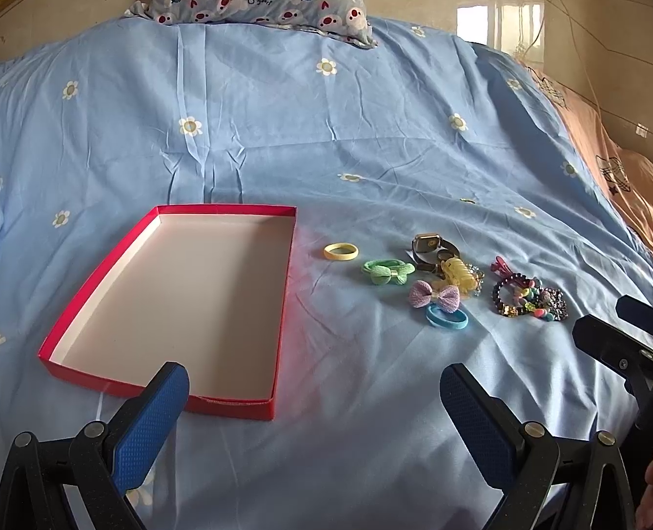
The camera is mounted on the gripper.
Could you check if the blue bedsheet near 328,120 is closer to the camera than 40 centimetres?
no
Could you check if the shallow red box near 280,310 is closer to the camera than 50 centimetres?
yes
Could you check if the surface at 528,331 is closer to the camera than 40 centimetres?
yes
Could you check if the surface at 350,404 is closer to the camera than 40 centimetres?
yes
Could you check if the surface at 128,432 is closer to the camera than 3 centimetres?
no
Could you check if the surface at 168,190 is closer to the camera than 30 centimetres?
no
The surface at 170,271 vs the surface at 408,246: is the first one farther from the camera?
no
